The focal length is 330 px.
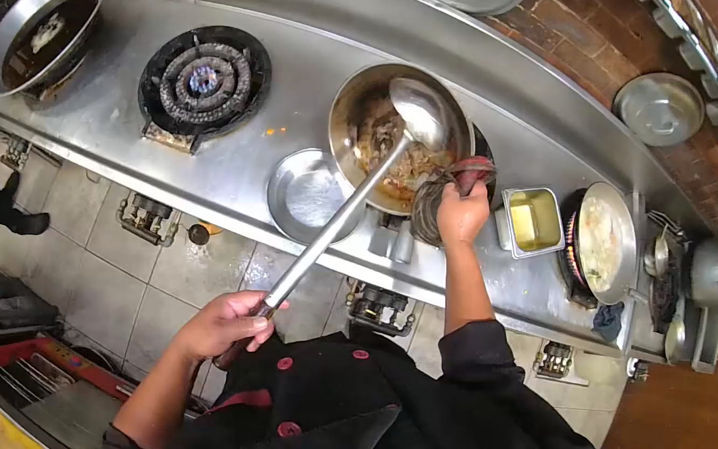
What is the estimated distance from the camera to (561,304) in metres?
0.781

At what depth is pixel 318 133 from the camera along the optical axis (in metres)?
0.718

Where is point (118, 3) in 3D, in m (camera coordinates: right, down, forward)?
(-0.749, -0.719, 0.675)

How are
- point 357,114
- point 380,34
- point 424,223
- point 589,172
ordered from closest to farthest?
point 424,223 < point 357,114 < point 380,34 < point 589,172

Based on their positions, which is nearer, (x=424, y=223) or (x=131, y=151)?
(x=424, y=223)

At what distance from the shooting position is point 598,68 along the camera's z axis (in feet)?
2.106

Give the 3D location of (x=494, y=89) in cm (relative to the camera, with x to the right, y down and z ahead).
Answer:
(37.5, -35.8, 79.6)

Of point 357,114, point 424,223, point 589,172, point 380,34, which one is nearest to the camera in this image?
point 424,223

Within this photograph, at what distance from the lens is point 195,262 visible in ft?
4.340

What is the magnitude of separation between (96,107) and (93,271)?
3.296ft

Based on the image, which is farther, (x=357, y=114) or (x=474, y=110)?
(x=474, y=110)

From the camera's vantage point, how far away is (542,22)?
60.9 cm

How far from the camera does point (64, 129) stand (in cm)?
57.9

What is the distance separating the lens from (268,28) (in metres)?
0.738

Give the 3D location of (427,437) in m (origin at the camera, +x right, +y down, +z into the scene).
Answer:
(0.108, 0.307, 0.403)

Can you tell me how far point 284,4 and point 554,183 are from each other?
906mm

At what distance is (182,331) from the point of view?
35.0 cm

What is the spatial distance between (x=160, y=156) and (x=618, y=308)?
1.348 meters

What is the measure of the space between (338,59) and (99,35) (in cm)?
72.1

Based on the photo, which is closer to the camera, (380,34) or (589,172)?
(380,34)

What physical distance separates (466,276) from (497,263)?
0.353m

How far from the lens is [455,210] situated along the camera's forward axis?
49.0cm

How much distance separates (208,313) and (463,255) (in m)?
0.364
